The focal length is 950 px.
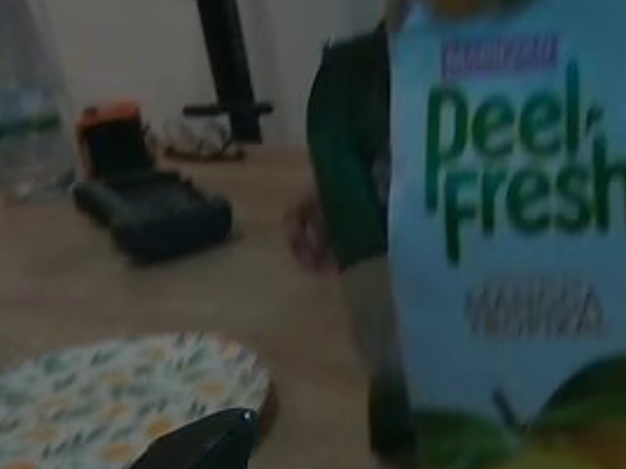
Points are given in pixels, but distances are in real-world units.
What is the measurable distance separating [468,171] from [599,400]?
61mm

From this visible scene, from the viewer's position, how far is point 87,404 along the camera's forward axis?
0.54m

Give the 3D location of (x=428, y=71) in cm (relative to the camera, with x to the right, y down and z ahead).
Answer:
(2.7, -3.8, 21.9)

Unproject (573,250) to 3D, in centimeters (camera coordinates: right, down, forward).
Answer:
(5.9, 0.4, 20.8)

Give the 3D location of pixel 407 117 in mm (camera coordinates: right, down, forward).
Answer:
(22, -28, 222)

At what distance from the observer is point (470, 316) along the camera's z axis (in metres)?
0.22

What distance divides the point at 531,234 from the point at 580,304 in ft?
0.06

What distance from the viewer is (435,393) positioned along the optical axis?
23.0 cm

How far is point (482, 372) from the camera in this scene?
223 mm

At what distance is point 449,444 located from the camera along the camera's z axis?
233 mm

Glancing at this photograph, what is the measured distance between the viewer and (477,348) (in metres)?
0.22

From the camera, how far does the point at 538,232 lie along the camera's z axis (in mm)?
211

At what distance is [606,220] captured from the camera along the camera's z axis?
0.671 ft

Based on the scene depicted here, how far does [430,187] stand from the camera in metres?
0.22

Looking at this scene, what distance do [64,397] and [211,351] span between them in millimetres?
84

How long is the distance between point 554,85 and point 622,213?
0.106 ft
